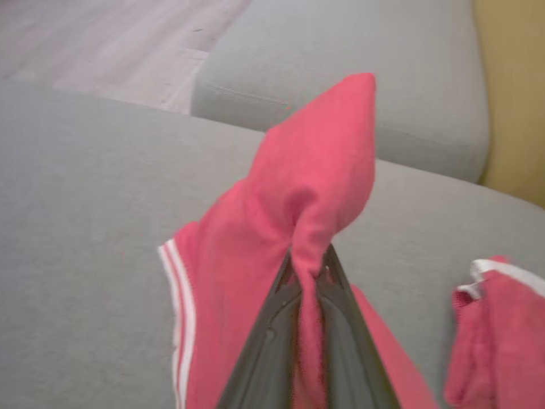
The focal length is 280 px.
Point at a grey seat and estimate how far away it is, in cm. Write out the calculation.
Location: (297, 43)
Edge pixels: (226, 32), (484, 94)
Size in the image = sqrt((484 - 226)^2 + (94 - 32)^2) = 265 px
Physical size ≈ 52.7 cm
Depth = focal length * physical size / size in the image = 280 * 52.7 / 265 = 55.7 cm
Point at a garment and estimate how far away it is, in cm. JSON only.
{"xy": [524, 364], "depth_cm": 20.1}
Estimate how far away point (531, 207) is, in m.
0.388
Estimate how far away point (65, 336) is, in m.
0.223
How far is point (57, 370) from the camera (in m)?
0.212
